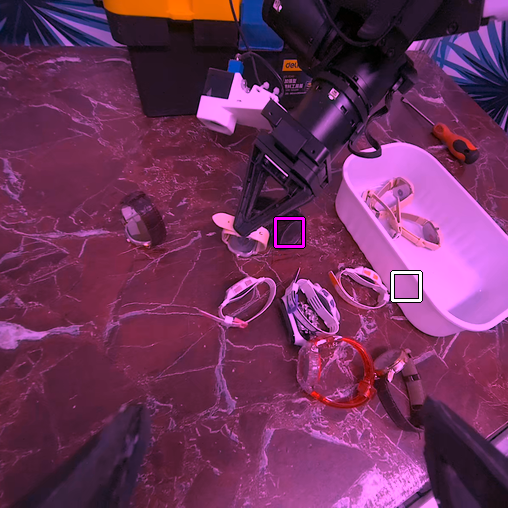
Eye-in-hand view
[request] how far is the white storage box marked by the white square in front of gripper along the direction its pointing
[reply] 20.4 centimeters
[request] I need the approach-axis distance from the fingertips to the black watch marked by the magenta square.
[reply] 25.1 centimeters
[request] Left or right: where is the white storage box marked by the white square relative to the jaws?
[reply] right
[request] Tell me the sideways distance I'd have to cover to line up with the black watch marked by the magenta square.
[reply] right 0.6 centimeters
